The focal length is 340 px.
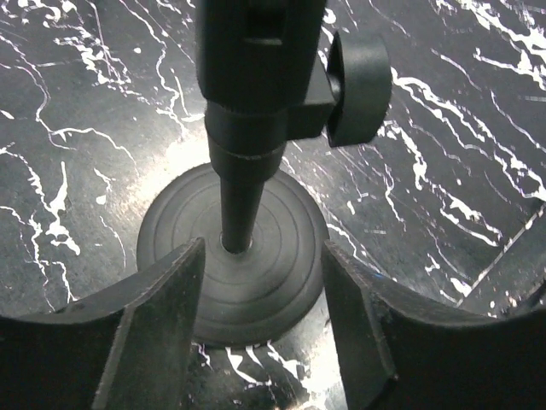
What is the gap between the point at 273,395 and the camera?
18.2 centimetres

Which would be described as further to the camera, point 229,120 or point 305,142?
point 305,142

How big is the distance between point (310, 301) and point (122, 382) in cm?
14.6

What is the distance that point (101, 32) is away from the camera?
0.26m

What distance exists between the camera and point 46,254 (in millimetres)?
197

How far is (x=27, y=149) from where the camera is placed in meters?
0.22

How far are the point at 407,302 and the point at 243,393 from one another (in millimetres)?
136

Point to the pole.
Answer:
(235, 188)

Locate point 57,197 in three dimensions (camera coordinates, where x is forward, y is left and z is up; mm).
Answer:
(210, 133, 6)

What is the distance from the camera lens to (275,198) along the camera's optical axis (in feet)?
0.73

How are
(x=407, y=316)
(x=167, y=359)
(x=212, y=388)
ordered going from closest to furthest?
(x=407, y=316) → (x=167, y=359) → (x=212, y=388)

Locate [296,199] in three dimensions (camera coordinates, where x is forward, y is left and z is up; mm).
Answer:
(225, -20, 6)

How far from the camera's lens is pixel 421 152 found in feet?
0.82

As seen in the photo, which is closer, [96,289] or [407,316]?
[407,316]

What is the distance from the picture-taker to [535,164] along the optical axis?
0.837ft

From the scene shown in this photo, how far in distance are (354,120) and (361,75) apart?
0.01 metres

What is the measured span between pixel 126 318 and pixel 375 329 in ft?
0.18

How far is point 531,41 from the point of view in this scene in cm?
30.4
